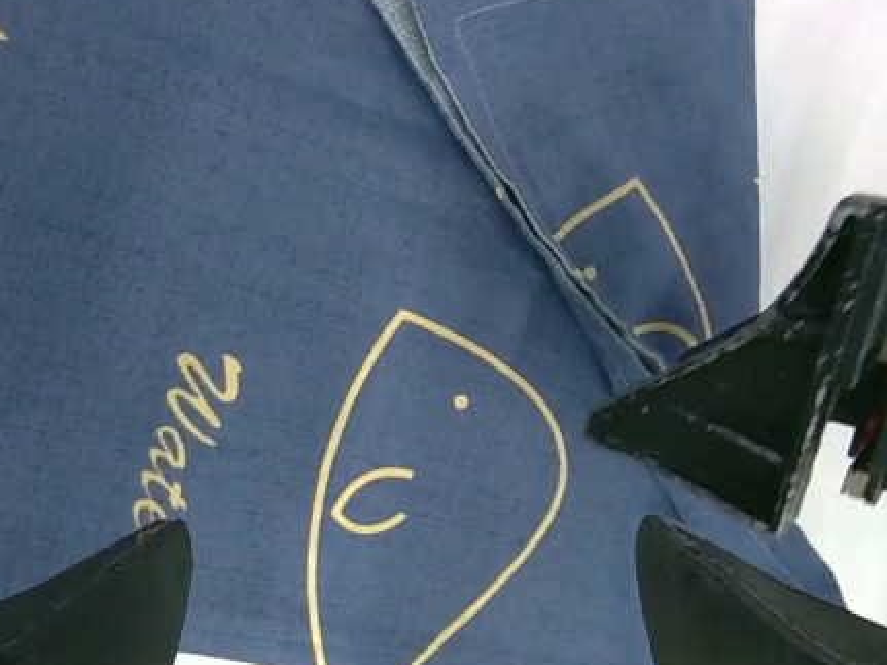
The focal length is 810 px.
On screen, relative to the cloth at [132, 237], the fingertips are lower.
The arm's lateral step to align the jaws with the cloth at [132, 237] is 10.2 cm to the left.
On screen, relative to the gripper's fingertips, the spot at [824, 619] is lower.
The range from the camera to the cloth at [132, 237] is 29.3 cm.
